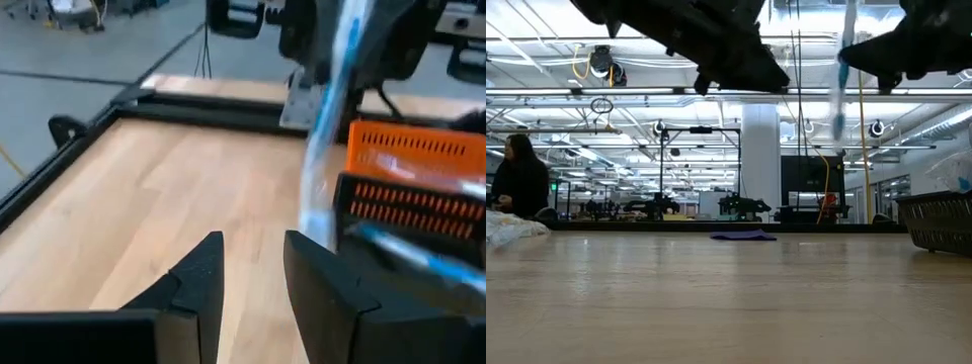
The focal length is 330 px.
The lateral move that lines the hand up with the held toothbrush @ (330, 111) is 4 cm to the right.
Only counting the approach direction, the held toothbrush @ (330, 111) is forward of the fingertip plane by 4 cm.
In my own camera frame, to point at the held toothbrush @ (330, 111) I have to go up.
